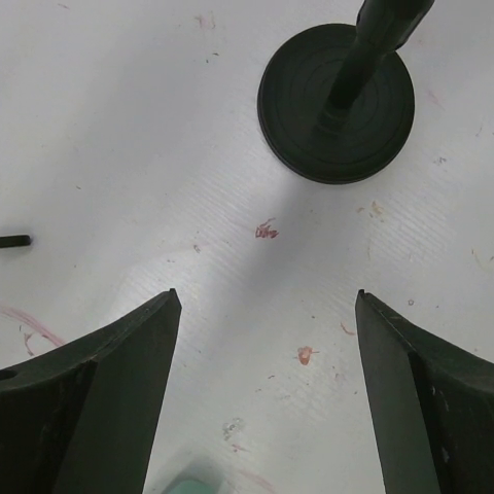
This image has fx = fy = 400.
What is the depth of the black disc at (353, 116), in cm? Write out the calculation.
True size ≈ 11.1 cm
Edge pixels: (269, 62), (401, 148)
Size in pixels = √((401 - 269)² + (148 - 62)²) = 158 px
Depth = focal length × true size / size in pixels = 400 × 11.1 / 158 = 28.1 cm
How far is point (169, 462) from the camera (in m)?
0.279
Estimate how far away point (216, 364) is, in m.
0.281
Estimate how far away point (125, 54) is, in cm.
27.4
